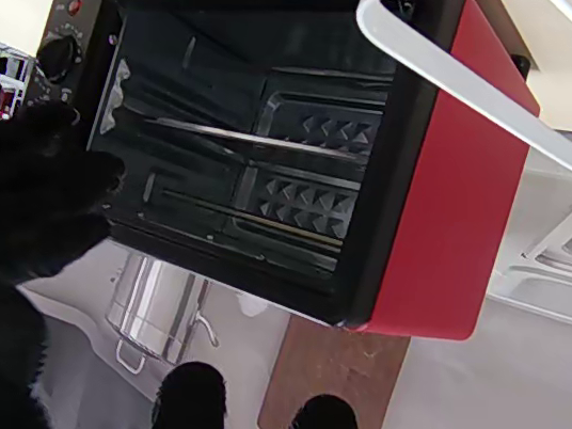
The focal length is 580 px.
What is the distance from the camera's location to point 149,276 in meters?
0.811

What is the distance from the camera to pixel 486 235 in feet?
1.162

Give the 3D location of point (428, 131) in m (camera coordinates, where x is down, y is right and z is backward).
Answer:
(-0.037, 0.065, -0.262)

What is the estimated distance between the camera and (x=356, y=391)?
0.584m

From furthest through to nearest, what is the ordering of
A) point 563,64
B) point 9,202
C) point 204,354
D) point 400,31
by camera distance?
point 204,354 → point 563,64 → point 9,202 → point 400,31

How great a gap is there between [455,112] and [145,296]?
2.020ft

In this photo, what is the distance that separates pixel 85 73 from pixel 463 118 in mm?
267

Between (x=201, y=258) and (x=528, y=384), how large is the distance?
347 mm

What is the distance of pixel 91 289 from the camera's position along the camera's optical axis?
916 mm

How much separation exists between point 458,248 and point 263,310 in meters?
0.383

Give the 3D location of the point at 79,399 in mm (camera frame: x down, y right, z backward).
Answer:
(281, -310, -890)

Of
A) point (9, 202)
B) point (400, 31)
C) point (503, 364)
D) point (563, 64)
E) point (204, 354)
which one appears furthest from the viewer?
point (204, 354)

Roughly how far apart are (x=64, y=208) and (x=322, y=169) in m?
0.273

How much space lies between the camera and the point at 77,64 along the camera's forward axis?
16.61 inches

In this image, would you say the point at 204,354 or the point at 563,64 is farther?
the point at 204,354

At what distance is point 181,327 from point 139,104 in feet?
1.238

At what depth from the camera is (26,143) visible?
255 mm

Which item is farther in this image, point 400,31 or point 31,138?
point 31,138

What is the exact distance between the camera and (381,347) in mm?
586

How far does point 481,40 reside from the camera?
29.2 centimetres

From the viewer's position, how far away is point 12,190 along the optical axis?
0.239 meters

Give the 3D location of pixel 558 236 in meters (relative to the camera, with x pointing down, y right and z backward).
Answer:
(0.019, 0.236, -0.487)

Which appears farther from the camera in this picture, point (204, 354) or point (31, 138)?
point (204, 354)
